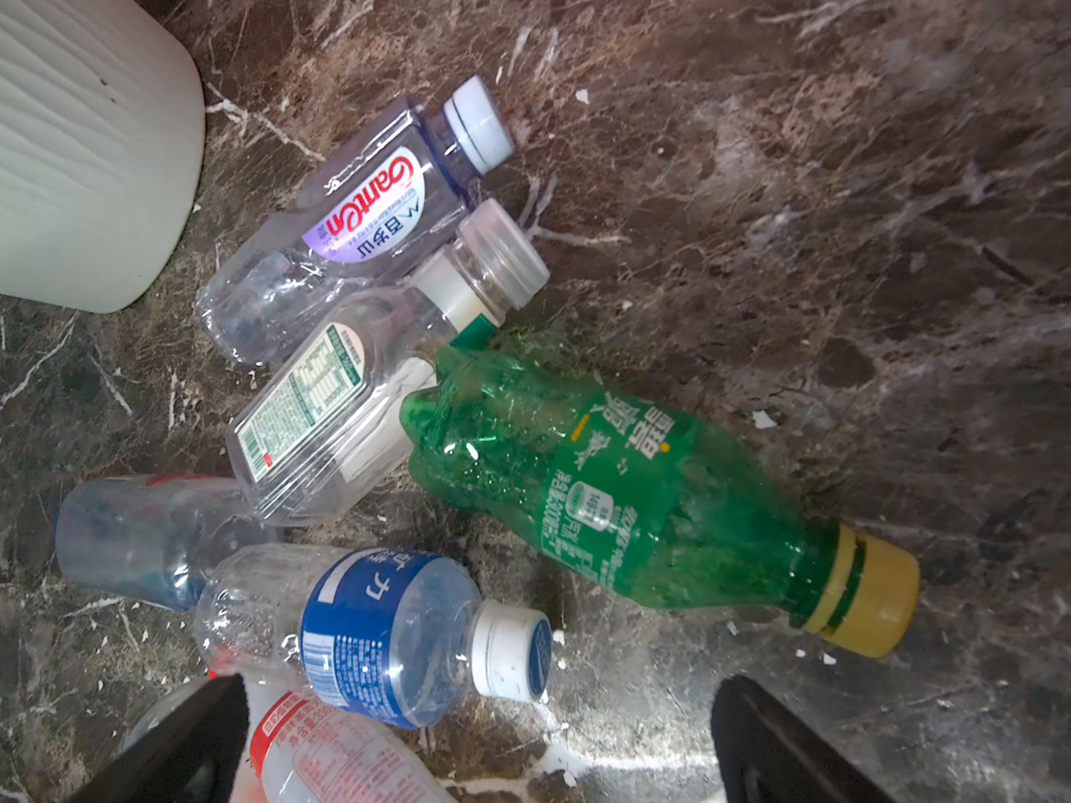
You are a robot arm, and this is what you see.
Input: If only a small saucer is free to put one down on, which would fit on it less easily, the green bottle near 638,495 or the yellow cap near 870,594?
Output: the green bottle
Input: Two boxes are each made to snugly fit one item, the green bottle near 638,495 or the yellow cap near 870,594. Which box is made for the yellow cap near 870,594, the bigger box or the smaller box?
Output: the smaller box
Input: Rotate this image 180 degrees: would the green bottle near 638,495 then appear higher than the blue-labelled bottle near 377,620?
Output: no
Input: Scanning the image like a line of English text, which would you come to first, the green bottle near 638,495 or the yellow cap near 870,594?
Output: the green bottle
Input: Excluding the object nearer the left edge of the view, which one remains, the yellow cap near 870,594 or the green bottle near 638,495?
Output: the yellow cap
